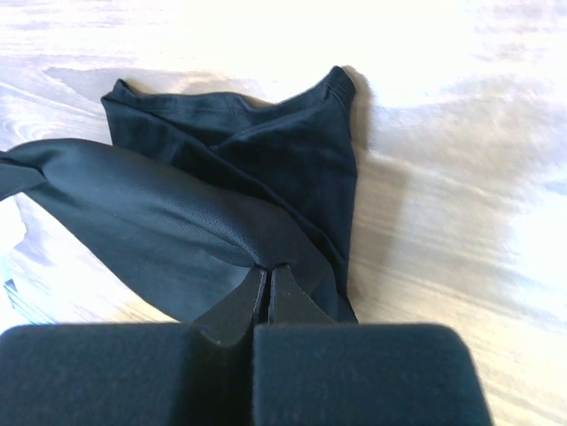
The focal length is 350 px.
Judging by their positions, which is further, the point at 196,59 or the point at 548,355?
the point at 196,59

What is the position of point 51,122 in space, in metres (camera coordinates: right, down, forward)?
(-0.257, -0.101, 0.378)

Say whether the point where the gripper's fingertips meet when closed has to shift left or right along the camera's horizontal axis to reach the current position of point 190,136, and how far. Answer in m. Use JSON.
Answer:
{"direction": "left", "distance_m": 0.065}

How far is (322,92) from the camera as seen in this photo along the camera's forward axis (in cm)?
19.3

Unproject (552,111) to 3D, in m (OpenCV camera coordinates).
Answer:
(0.113, -0.044, 0.146)

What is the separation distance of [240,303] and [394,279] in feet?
0.500

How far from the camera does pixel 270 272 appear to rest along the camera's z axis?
4.80 inches

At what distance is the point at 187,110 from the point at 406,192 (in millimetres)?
166

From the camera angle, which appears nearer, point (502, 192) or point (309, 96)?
point (502, 192)

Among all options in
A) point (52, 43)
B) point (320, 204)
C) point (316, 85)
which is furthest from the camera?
point (52, 43)

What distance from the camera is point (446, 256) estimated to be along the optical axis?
0.642 ft

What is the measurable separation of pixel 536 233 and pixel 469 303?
0.180 feet

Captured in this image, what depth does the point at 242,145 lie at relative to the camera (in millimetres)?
235

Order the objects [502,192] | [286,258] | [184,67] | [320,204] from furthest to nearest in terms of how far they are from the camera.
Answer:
1. [184,67]
2. [320,204]
3. [502,192]
4. [286,258]

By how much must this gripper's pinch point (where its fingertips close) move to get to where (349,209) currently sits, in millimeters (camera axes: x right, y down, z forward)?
(45, -23, 64)

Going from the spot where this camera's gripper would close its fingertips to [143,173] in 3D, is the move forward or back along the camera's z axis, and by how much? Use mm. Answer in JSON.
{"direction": "forward", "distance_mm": 34}

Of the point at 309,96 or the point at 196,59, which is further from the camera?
the point at 196,59

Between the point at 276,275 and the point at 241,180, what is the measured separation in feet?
0.443

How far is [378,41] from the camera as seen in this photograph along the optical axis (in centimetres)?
17.2

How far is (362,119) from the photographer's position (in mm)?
191

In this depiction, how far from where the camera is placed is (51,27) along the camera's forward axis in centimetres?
31.3

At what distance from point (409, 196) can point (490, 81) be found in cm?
6.7

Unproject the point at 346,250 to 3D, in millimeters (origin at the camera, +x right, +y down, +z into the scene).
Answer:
(39, 23, 225)

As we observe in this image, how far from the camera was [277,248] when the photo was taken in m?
0.148

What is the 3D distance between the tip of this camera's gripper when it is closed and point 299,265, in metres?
0.021

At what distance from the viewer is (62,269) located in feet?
1.742

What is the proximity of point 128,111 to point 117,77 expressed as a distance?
0.104ft
